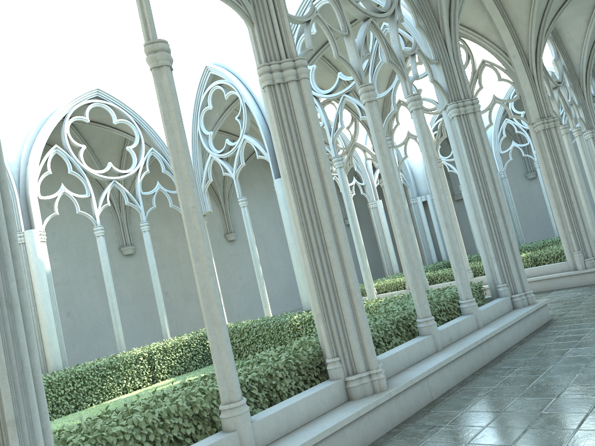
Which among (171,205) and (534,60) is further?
(171,205)

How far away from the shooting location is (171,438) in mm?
4246

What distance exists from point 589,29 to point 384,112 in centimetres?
634

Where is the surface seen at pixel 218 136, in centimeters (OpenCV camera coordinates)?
(-302, -331, 1976)

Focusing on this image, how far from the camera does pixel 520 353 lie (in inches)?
277

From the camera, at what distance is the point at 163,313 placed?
13.5 m

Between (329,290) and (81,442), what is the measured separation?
106 inches

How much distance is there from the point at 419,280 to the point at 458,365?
116 cm

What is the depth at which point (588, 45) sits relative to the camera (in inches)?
603

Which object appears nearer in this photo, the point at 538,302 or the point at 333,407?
the point at 333,407

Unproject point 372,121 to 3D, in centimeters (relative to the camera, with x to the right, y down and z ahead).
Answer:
(103, -139, 705)

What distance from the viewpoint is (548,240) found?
65.5 feet

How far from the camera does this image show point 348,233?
26861 millimetres

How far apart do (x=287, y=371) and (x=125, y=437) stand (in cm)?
185

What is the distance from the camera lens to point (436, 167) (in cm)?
792

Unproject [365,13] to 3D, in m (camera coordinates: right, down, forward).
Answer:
(1.01, -3.12, 7.67)

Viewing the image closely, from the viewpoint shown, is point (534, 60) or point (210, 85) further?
point (210, 85)

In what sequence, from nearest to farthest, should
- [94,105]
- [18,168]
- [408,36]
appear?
[408,36], [18,168], [94,105]

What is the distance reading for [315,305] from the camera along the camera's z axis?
17.9 ft

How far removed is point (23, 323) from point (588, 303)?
31.5ft

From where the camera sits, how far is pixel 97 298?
656 inches

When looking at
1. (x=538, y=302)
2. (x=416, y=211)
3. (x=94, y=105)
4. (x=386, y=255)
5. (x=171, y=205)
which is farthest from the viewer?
(x=416, y=211)

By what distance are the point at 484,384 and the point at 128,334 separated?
13.7 m
